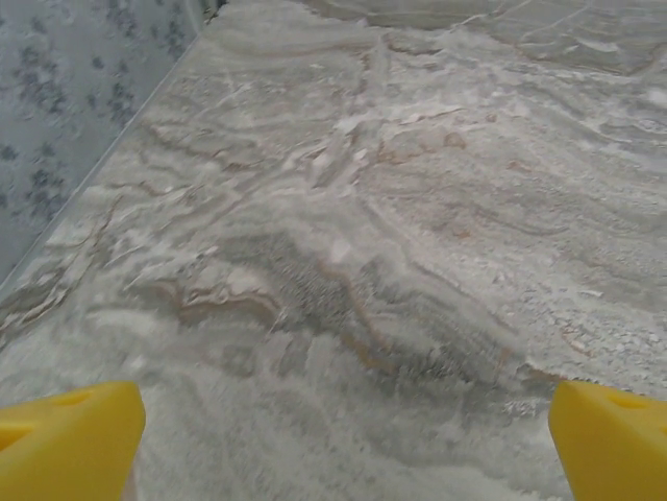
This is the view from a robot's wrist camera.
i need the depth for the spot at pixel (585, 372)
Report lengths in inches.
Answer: That's 7in.
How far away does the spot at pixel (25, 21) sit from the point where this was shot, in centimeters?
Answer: The depth is 29cm.
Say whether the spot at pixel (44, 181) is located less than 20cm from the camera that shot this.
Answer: no
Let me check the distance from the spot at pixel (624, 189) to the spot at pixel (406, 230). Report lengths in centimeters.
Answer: Looks like 12cm.
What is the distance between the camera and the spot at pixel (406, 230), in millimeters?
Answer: I'd estimate 226mm.
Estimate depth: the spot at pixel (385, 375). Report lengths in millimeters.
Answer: 181mm, roughly.
